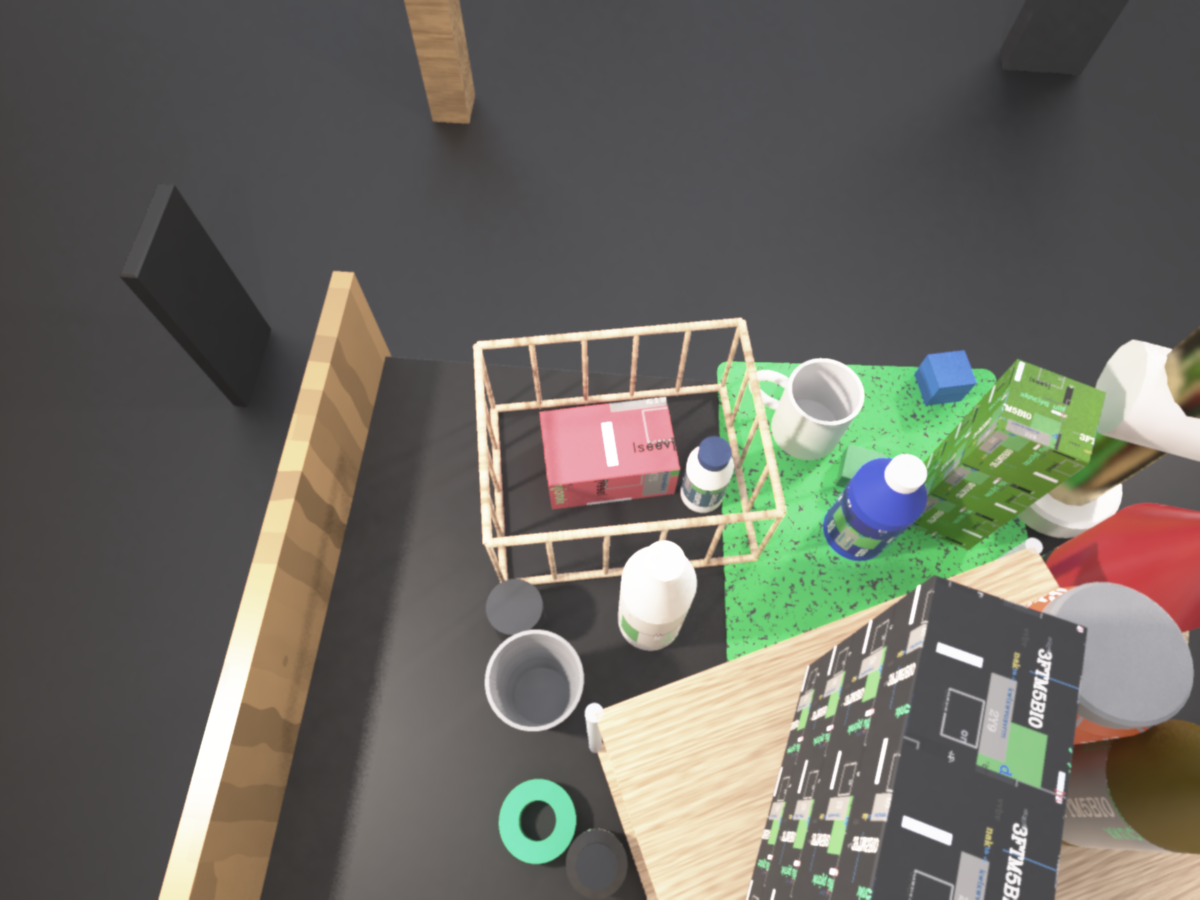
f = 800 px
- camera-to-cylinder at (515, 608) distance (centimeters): 70.6
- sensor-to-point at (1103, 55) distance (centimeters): 240.8
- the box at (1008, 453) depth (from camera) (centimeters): 62.7
